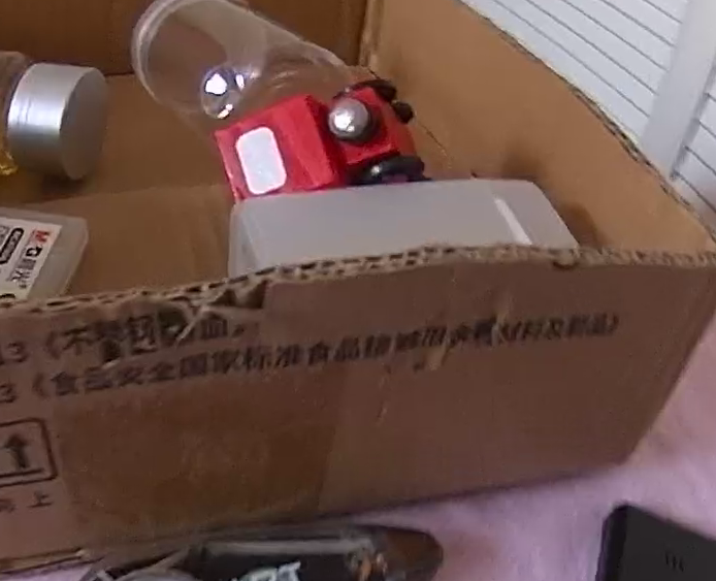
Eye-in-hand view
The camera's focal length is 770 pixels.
distance from camera to the point at (394,234)? ~7 inches
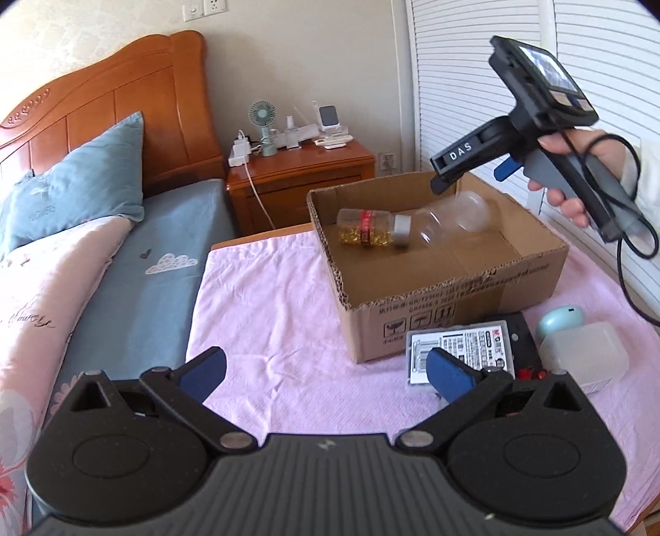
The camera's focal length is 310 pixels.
distance from camera to the point at (144,320)? ~19 inches
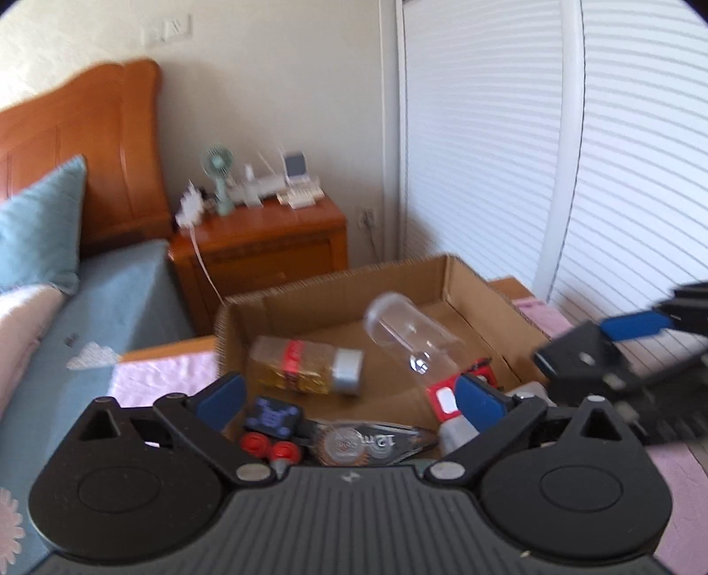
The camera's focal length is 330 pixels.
distance from camera to the point at (403,129)? ~43 inches
